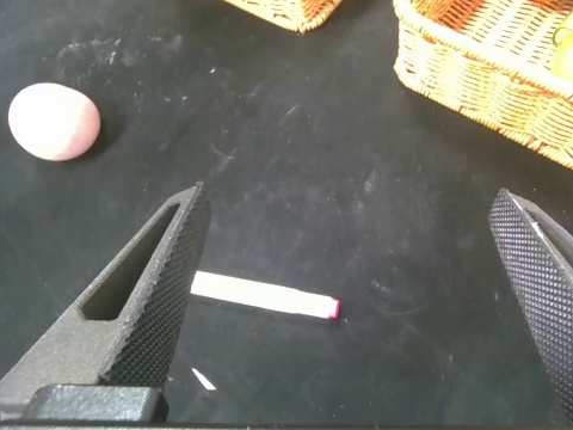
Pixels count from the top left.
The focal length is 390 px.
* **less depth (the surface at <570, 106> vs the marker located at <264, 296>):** the surface at <570, 106>
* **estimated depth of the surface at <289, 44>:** 13.9in
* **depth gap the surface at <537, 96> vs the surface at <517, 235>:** 4.5in
